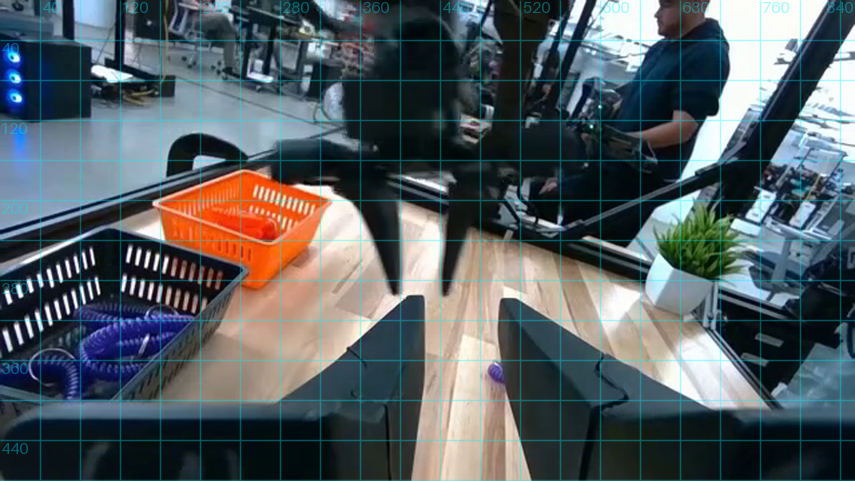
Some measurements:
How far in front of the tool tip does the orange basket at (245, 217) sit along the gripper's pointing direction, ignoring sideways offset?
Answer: 350 mm.
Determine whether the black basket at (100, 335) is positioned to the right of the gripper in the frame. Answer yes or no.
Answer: No.
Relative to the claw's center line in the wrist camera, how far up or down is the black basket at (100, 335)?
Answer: 87 mm down.
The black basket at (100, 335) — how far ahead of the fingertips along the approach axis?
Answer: 133 mm.
